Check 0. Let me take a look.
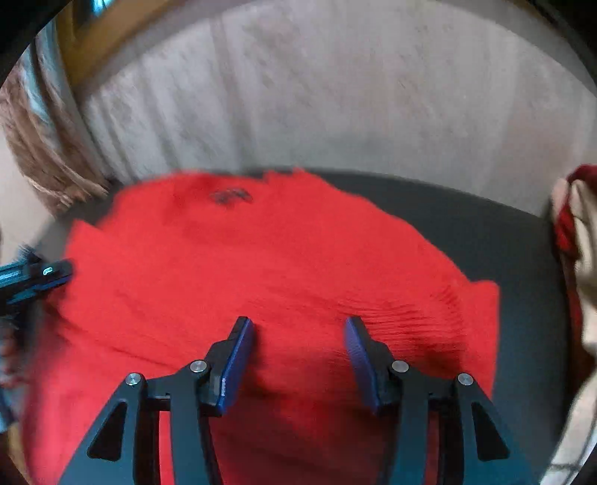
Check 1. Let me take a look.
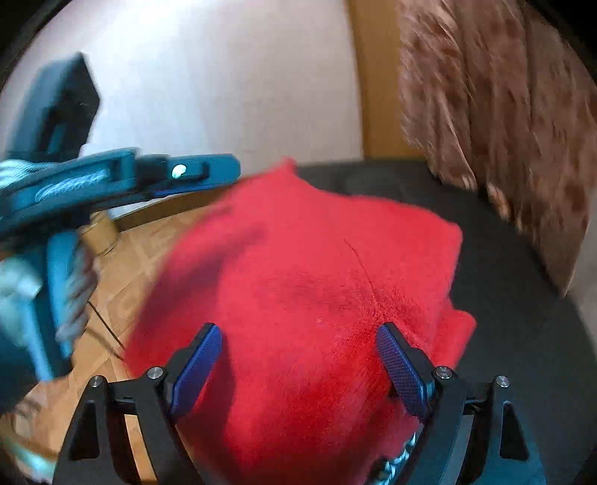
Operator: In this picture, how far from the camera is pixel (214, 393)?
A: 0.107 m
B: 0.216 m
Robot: A
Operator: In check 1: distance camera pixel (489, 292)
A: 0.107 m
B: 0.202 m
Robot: B
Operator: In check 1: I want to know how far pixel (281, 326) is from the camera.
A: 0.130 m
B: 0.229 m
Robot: A
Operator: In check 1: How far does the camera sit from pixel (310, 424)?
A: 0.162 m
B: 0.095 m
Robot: B
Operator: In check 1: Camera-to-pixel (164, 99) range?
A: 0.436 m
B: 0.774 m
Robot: B
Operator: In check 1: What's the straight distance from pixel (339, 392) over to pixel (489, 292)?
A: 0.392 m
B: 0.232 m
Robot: B
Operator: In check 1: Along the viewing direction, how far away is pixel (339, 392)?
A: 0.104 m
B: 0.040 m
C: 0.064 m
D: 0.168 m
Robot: A
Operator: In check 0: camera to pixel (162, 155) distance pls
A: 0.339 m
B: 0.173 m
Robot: A
